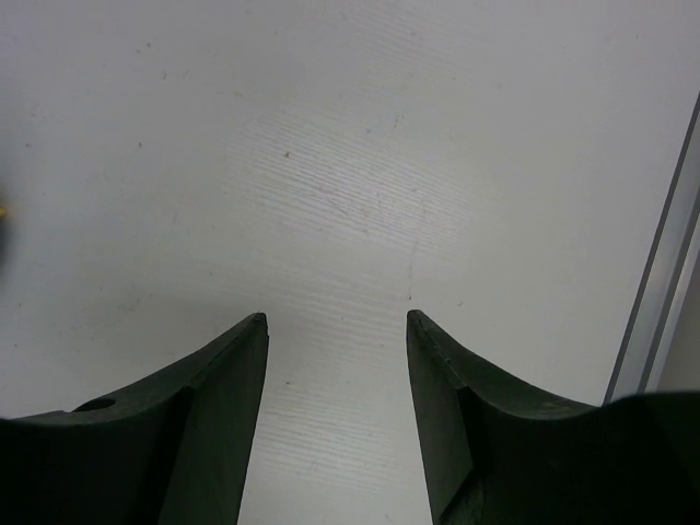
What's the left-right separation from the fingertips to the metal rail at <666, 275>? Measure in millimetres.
258 mm to the right.
